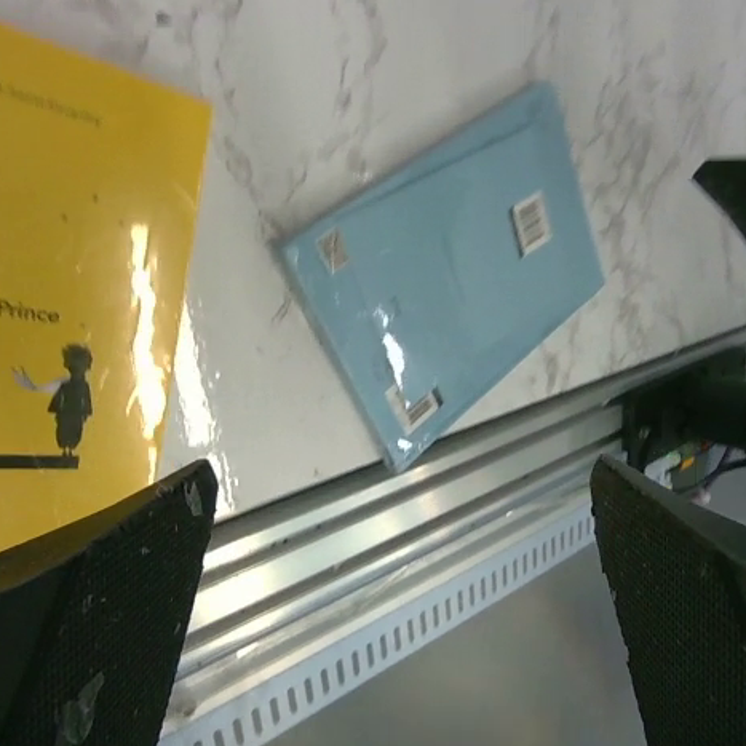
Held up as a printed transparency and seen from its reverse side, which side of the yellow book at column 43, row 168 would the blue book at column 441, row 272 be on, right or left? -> left
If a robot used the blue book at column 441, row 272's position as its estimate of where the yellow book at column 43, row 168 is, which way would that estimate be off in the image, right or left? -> right
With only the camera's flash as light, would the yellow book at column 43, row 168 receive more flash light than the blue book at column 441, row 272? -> yes
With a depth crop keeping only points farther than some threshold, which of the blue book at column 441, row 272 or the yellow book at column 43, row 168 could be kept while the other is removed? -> the blue book
